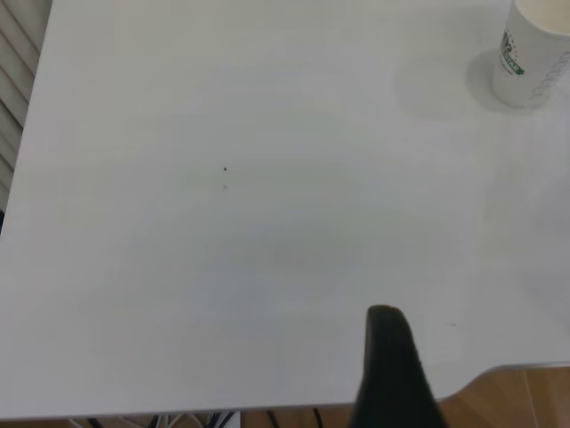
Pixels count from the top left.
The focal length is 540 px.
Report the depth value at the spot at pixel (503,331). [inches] About 18.6 inches.
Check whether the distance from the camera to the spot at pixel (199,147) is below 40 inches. Yes.
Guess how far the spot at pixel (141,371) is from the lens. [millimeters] About 466 millimeters.
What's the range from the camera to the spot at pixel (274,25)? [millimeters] About 635 millimeters.
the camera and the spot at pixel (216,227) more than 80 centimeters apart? No.
